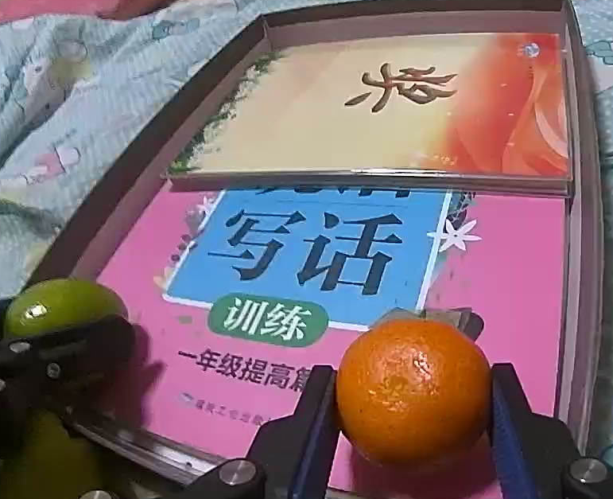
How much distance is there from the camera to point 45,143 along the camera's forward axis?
37.1 cm

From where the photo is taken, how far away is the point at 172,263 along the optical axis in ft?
0.734

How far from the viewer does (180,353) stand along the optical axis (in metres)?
0.185

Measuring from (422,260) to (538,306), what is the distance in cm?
4.7

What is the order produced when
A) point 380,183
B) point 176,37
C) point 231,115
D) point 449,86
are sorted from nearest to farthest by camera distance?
point 380,183
point 449,86
point 231,115
point 176,37

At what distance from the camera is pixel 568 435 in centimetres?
8.1

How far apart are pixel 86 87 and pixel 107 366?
367mm

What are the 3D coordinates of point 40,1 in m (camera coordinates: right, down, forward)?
(-0.378, -0.322, 0.526)

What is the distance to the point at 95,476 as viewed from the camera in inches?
5.24

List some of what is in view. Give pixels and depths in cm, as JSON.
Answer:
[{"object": "green fruit", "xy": [44, 480], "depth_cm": 12.1}, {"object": "apple", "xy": [60, 306], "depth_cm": 16.8}]

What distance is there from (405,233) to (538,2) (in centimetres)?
19.3

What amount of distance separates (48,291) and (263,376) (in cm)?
9.2

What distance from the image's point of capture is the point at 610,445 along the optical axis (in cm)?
11.3

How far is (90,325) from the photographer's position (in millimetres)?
162

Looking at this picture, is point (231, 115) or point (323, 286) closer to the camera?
point (323, 286)

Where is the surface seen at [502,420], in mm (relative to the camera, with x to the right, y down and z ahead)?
(40, 36, 91)

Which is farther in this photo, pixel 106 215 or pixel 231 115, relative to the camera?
pixel 231 115

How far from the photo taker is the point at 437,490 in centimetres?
11.9
